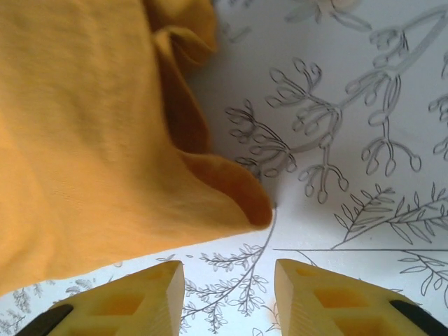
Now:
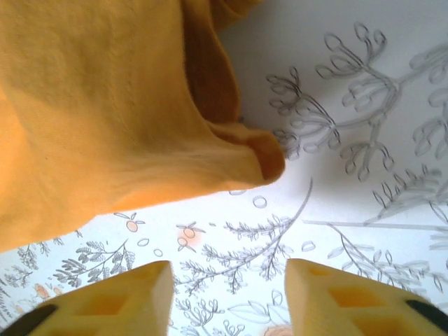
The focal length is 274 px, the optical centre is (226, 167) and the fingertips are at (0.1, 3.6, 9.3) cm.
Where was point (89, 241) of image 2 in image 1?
[78, 280]
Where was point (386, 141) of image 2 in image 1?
[338, 163]
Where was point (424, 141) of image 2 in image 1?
[372, 161]
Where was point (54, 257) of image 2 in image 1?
[45, 299]
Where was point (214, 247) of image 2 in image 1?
[192, 280]
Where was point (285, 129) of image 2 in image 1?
[246, 157]
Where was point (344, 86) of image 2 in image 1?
[292, 113]
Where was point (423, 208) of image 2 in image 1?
[385, 228]
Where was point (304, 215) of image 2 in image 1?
[273, 242]
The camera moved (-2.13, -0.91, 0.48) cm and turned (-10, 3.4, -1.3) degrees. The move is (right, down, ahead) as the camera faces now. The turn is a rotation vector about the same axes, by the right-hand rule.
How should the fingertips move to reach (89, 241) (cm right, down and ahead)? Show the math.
Same point in image 1: (78, 280)
Lens distortion: small
Corrected for the turn = (78, 280) rotated by (10, -3.4, 1.3) degrees = (63, 227)
Disparity in x = 63 - 89 = -26 px
Pixels from centre = 63 - 226 = -163 px
Depth = (focal length × move right - pixels from centre × move ahead) / disparity = (274 × (-2.13) - (-163) × 0.48) / (-26) = (-583.62 - (-78.24)) / (-26) = -505.38 / (-26) = 19.4 cm
Right of the camera = (x - centre x) × depth / focal length = (89 - 226) × 19.4 / 274 = -9.7 cm
Down from the camera = (y - centre y) × depth / focal length = (241 - 167) × 19.4 / 274 = 5.2 cm
Offset = (right, down, depth) - fingertips = (-9.7, 5.2, 19.4) - (0.1, 3.6, 9.3) = (-9.8, 1.6, 10.1) cm
Would the fingertips close on that exact spot? no
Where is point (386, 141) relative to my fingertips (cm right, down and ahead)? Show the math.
Same point in image 1: (338, 163)
Lens distortion: small
Corrected for the turn = (338, 163) rotated by (10, -3.4, 1.3) degrees = (322, 118)
Disparity in x = 322 - 386 = -64 px
Pixels from centre = 322 - 226 = 96 px
Depth = (focal length × move right - pixels from centre × move ahead) / disparity = (274 × (-2.13) - 96 × 0.48) / (-64) = (-583.62 - 46.08) / (-64) = -629.7 / (-64) = 9.8 cm
Right of the camera = (x - centre x) × depth / focal length = (386 - 226) × 9.8 / 274 = 5.7 cm
Down from the camera = (y - centre y) × depth / focal length = (141 - 167) × 9.8 / 274 = -0.9 cm
Offset = (right, down, depth) - fingertips = (5.7, -0.9, 9.8) - (0.1, 3.6, 9.3) = (5.6, -4.5, 0.5) cm
Would the fingertips close on that exact spot? no
